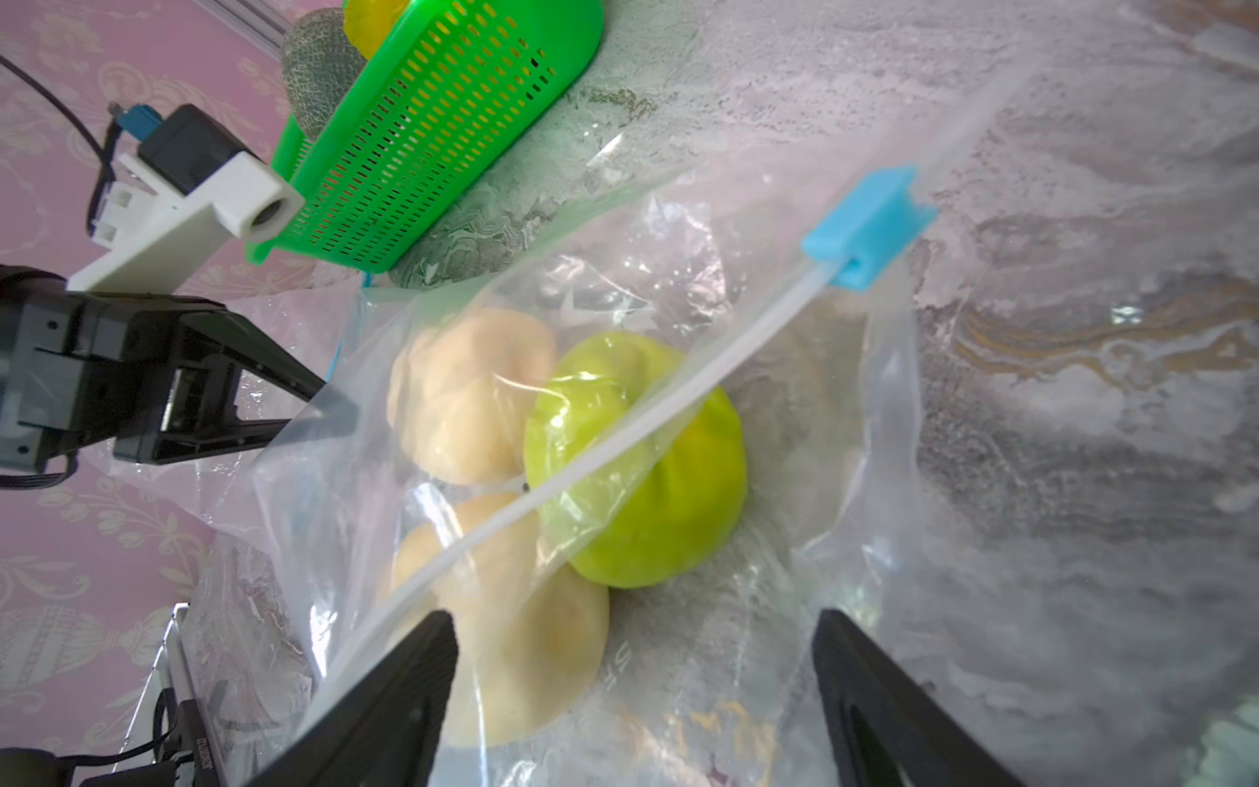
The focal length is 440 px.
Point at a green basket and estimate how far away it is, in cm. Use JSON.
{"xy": [469, 69], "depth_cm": 27.1}
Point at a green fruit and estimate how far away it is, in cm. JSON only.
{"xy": [684, 479], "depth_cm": 11.8}
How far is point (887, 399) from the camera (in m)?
0.132
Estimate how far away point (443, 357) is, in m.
0.167
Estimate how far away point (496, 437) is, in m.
0.159
